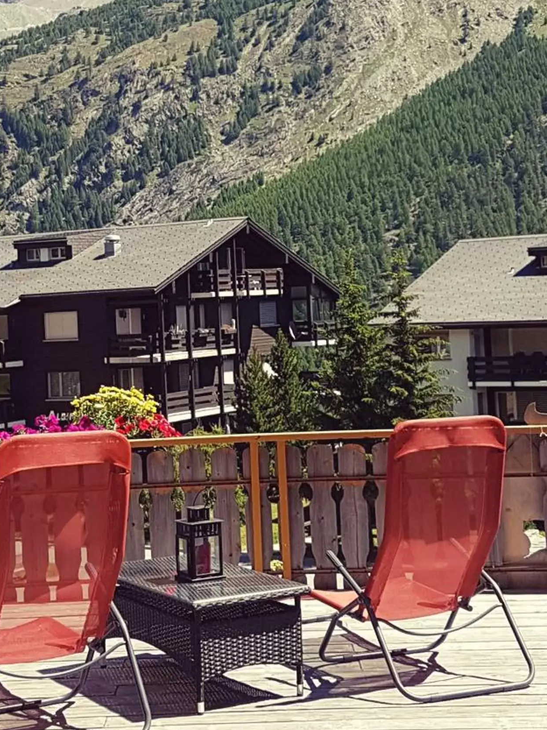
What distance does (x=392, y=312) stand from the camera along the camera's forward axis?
45.8m

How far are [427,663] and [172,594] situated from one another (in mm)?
1357

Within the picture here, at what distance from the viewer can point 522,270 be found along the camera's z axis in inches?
2126

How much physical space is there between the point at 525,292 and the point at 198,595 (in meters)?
47.5

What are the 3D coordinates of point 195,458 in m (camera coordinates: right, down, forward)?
(-0.48, 0.58, 8.24)

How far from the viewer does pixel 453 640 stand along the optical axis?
7.06 metres

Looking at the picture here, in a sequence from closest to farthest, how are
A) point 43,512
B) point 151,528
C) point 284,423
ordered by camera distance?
1. point 43,512
2. point 151,528
3. point 284,423

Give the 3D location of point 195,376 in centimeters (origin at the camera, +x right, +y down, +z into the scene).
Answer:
(-296, 44, 5035)

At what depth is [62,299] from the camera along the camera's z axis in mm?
47924

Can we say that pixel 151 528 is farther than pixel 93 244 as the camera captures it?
No

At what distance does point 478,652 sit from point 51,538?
2.46 m

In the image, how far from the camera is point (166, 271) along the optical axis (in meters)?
46.5

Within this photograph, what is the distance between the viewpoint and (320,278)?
55.2 m

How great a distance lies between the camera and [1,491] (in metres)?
5.29

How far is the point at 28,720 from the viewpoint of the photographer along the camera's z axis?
226 inches

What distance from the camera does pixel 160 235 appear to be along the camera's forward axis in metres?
50.1

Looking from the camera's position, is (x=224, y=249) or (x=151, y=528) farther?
(x=224, y=249)

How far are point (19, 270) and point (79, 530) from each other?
46336mm

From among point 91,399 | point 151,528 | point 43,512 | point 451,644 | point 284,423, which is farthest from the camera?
point 284,423

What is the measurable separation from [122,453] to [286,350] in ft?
143

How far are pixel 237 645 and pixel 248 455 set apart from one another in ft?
8.46

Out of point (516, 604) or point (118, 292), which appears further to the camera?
point (118, 292)

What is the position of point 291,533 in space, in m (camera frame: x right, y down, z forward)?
(0.11, 1.06, 8.47)
